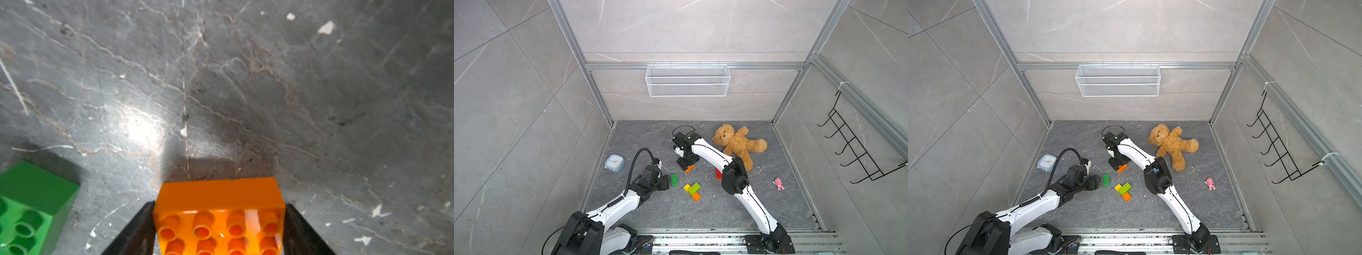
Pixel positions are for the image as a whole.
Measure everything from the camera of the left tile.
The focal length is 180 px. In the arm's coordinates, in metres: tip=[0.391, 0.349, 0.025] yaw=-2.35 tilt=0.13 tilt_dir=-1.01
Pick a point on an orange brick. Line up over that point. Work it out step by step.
Orange brick: at (219, 222)
Where the gripper would land: (222, 211)
Error right in the picture ≈ -0.002 m
Error up in the picture ≈ 0.004 m
Picture right, in the arm's axes = (cos(yaw), sin(yaw)) = (cos(-2.35), sin(-2.35)) = (-0.703, -0.711)
Picture up, in the arm's axes = (-sin(yaw), cos(yaw)) = (0.711, -0.703)
Move = error right × picture right + error up × picture up = -0.002 × (-0.703, -0.711) + 0.004 × (0.711, -0.703) = (0.004, -0.001) m
Goal = tip + move = (0.391, 0.349) + (0.004, -0.001) = (0.395, 0.348) m
Distance to move = √(0.004² + (-0.001)²) = 0.004 m
Lined up before the move (within 0.02 m)? 0.004 < 0.02, so yes
